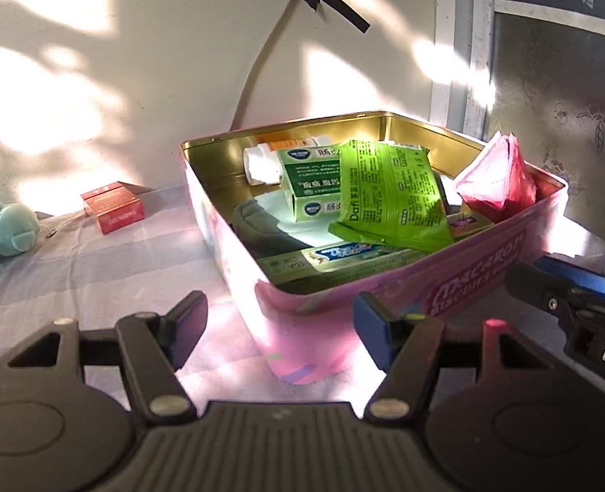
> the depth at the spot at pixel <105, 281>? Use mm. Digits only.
296
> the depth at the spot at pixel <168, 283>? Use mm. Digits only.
297
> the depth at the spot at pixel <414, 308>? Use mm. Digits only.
225
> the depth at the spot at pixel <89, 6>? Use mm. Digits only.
307
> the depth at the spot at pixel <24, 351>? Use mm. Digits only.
71
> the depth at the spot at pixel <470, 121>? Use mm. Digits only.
596
